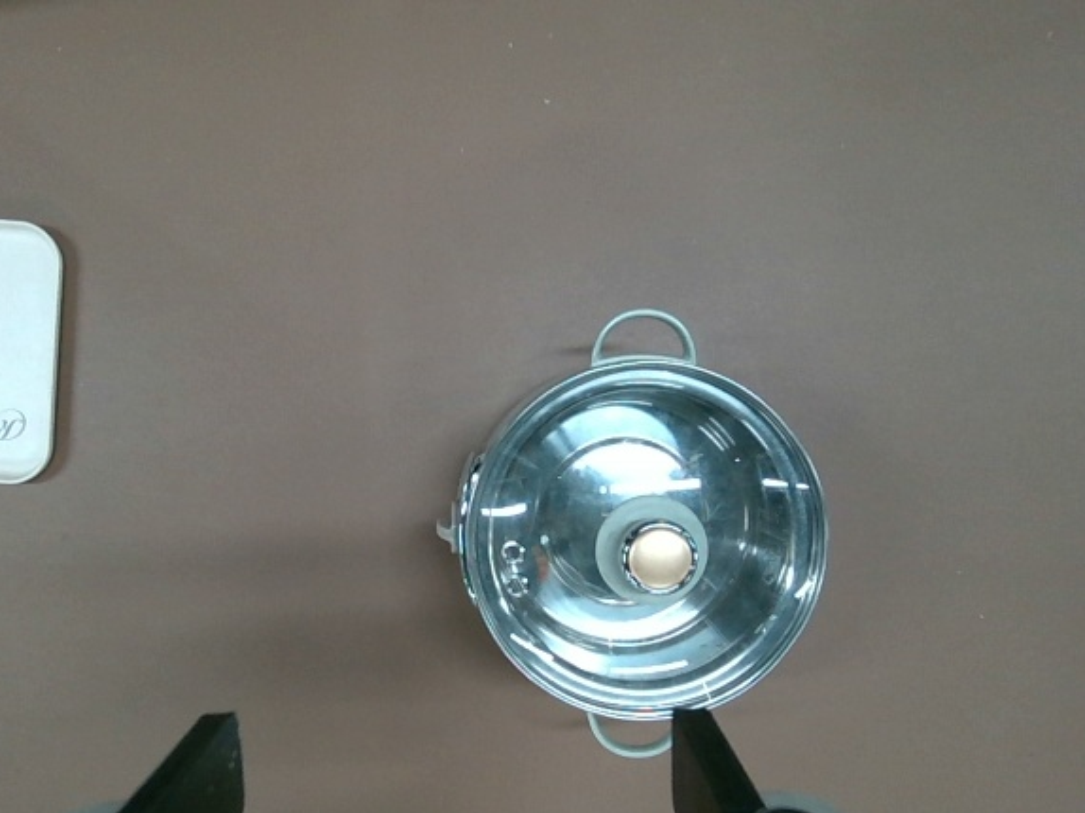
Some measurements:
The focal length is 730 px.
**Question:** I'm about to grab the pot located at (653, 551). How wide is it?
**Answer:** around 24.2 cm

